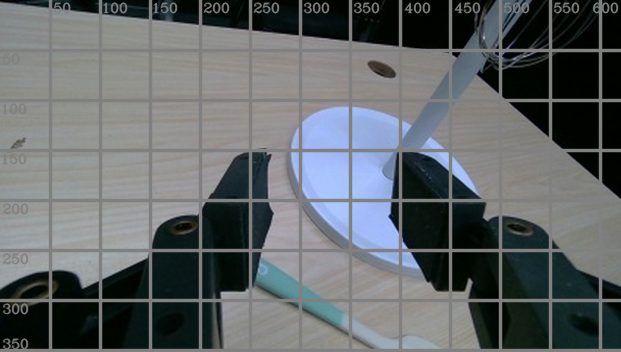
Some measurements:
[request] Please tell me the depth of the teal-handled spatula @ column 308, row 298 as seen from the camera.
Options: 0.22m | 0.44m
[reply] 0.22m
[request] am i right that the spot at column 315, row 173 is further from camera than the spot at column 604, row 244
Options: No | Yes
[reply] No
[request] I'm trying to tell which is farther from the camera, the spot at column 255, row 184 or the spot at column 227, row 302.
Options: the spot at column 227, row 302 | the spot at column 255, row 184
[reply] the spot at column 227, row 302
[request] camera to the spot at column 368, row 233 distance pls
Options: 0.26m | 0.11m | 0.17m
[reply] 0.26m
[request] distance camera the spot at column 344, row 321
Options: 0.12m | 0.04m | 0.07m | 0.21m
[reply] 0.21m
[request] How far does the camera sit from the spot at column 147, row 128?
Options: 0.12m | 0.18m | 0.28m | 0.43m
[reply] 0.28m
